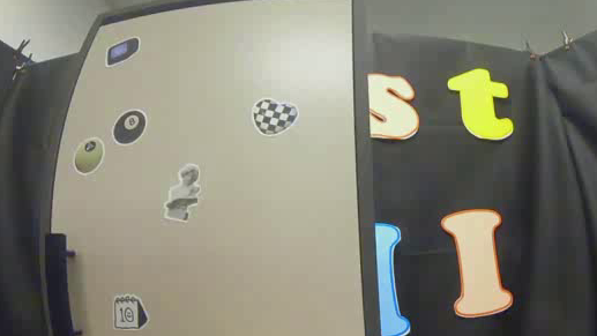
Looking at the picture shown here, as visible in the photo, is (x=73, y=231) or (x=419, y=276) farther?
(x=419, y=276)

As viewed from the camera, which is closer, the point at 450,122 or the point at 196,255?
the point at 196,255

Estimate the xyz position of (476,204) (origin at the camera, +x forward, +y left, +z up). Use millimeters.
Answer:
(954, -503, -109)

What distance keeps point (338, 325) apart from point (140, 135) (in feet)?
1.035

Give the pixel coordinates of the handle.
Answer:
(58, 290)

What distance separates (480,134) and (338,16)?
2.476 ft

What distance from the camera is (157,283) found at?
1.132 ft

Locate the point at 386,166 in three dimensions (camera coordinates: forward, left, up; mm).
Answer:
(1097, -264, 7)

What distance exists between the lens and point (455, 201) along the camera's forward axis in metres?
1.010

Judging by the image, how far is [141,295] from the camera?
34.2cm

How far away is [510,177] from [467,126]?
0.800 feet

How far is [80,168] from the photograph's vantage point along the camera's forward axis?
392 mm

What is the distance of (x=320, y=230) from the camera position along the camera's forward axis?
0.347m

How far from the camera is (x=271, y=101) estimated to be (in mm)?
392

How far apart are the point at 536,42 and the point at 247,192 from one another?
1.050 m

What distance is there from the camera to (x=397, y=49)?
46.88 inches

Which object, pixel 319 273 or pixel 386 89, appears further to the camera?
pixel 386 89

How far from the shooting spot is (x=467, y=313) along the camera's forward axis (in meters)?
0.848
